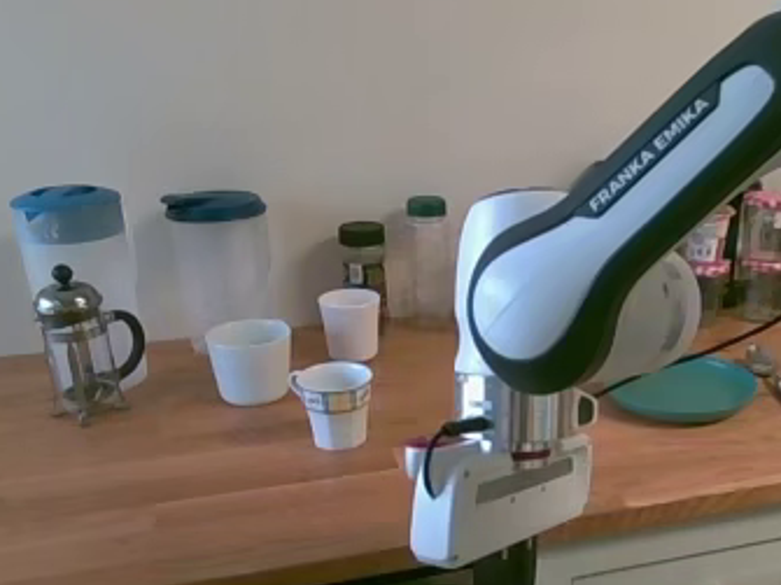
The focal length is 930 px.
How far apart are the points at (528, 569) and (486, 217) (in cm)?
27.0
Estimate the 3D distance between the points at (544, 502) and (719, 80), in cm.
34.8
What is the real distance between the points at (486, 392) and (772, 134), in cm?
26.8
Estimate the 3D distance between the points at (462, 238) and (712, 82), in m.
0.233
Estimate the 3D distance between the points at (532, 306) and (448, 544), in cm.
18.3
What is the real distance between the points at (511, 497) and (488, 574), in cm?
6.3
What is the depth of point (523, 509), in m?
0.693
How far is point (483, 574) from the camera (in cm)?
69.4
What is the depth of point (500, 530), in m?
0.668
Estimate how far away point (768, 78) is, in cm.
46.7
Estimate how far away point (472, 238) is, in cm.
65.4
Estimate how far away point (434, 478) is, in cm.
62.1
